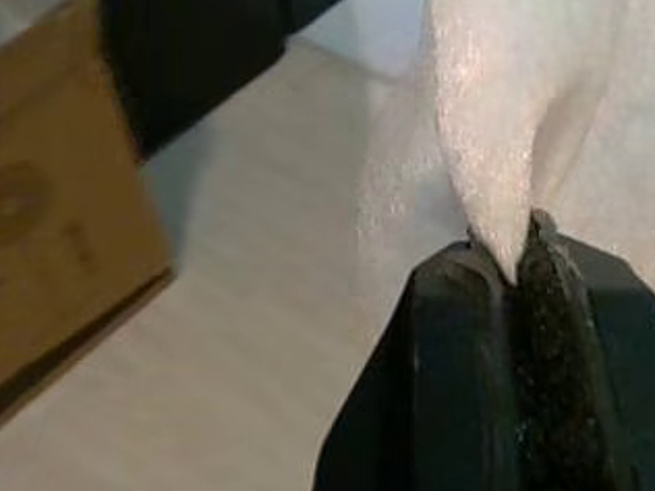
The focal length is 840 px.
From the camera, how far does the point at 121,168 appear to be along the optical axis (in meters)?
0.869

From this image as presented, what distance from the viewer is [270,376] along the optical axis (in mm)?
927

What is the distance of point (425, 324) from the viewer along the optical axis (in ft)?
0.241

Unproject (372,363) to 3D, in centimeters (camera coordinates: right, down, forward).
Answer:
(0.4, 1.1, 7.6)

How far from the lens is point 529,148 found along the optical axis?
0.093 meters

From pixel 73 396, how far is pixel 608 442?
3.087 ft

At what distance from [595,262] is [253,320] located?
907 millimetres

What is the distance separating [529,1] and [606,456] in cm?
5.8

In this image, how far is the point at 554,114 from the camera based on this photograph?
0.338 feet

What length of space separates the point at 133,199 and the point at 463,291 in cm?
85.6

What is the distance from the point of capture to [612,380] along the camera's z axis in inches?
2.57

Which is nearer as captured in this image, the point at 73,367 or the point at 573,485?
the point at 573,485

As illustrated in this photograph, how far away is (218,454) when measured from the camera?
88.3cm

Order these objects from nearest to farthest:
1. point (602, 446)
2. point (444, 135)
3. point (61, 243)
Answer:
point (602, 446) < point (444, 135) < point (61, 243)

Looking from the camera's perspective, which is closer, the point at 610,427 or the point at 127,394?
the point at 610,427

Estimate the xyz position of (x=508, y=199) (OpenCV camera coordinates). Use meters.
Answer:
(0.019, -0.005, 0.088)

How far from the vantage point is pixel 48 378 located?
96.0cm

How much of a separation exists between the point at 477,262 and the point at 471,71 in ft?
0.075

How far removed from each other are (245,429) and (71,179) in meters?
0.307

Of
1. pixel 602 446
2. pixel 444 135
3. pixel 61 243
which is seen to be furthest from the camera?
pixel 61 243

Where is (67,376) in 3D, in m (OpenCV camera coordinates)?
(-0.281, 0.141, 0.962)

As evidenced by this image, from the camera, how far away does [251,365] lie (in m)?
0.938
